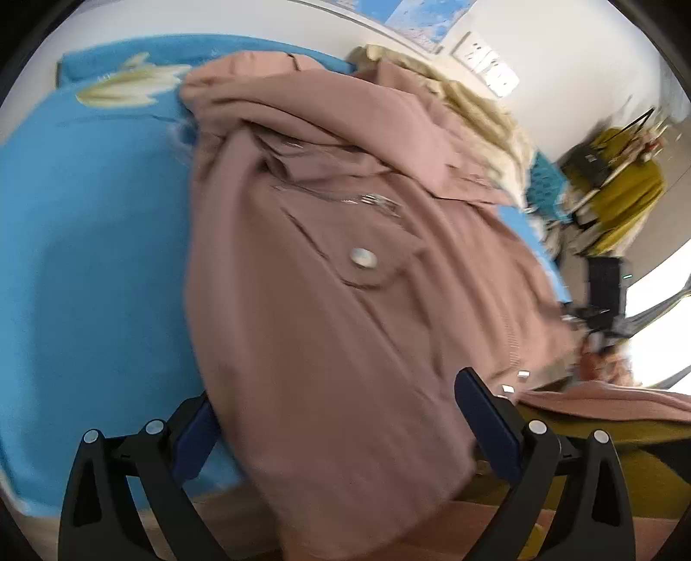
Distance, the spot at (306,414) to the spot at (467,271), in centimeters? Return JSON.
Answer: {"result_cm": 16.0}
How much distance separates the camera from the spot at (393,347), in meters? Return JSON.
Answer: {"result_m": 0.149}
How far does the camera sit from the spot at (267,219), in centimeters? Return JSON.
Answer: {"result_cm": 15.1}
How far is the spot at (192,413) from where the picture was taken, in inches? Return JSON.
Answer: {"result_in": 3.0}
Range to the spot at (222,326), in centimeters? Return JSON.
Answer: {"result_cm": 11.6}
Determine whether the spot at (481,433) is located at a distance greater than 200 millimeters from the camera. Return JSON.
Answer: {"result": false}
